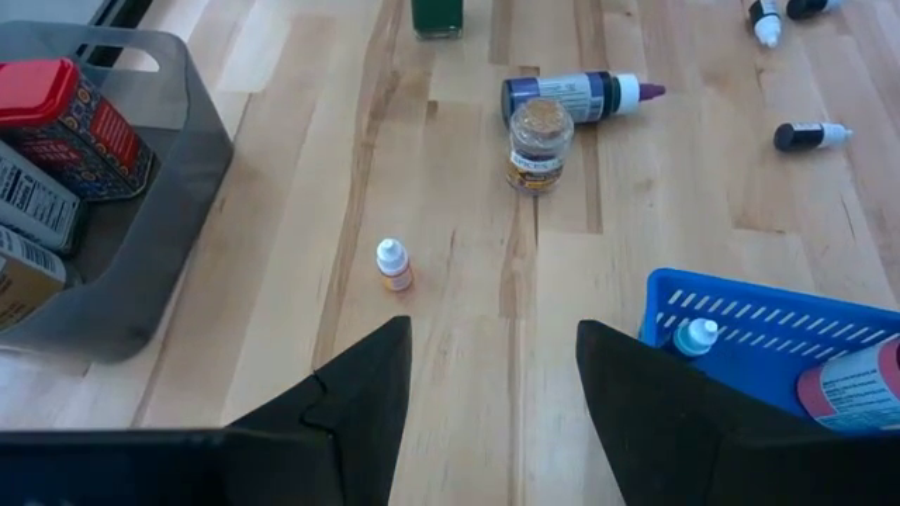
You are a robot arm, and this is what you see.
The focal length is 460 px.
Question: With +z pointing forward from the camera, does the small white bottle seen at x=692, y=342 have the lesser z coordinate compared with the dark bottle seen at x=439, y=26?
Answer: Yes

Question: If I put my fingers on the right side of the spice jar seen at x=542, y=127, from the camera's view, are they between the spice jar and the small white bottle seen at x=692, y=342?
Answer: Yes

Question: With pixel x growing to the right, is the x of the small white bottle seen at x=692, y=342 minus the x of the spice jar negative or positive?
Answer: Positive

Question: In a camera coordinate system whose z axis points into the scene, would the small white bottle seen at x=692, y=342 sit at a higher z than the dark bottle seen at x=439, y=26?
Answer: No

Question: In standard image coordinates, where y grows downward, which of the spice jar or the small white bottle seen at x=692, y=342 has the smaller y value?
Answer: The spice jar

